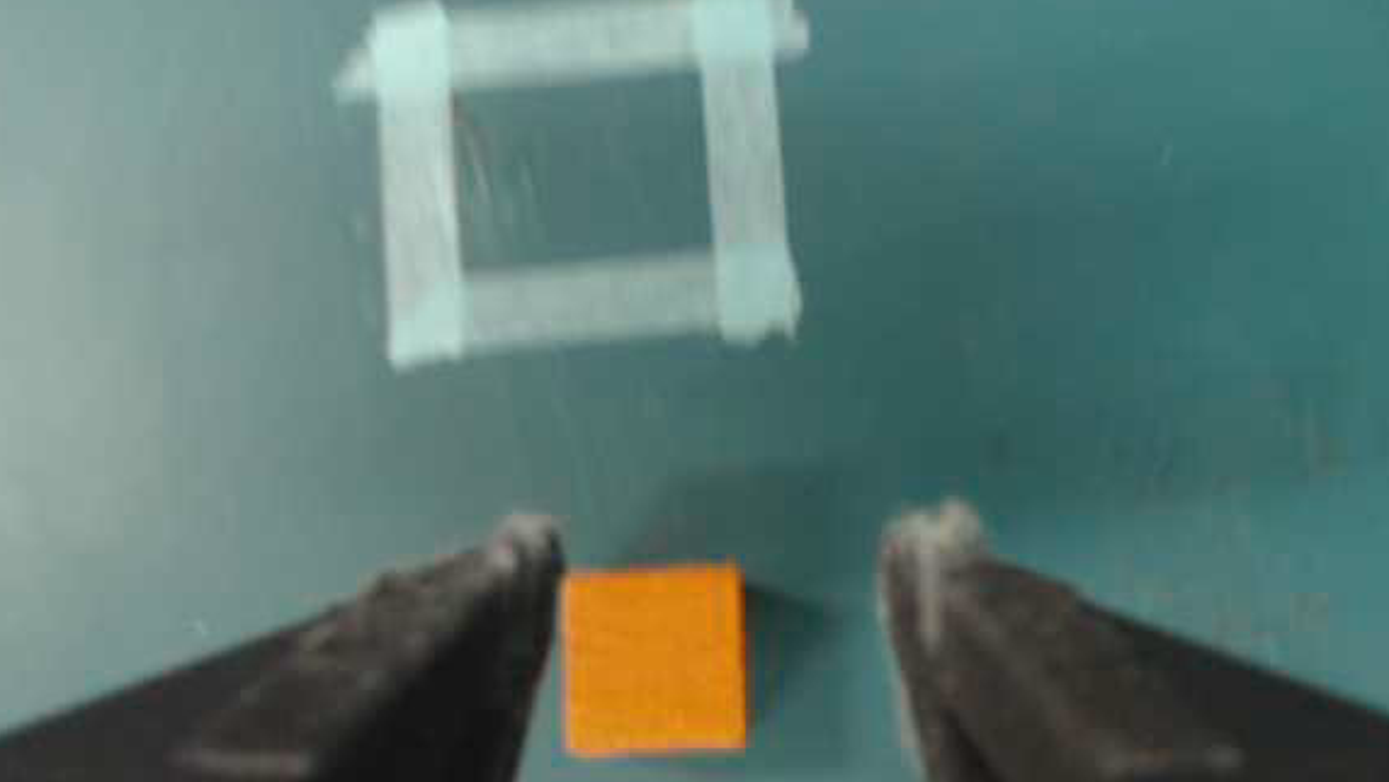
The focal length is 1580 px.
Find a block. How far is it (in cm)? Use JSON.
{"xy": [652, 635], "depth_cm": 21.5}
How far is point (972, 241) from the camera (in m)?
0.252
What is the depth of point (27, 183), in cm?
25.7
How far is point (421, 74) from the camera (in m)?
0.259
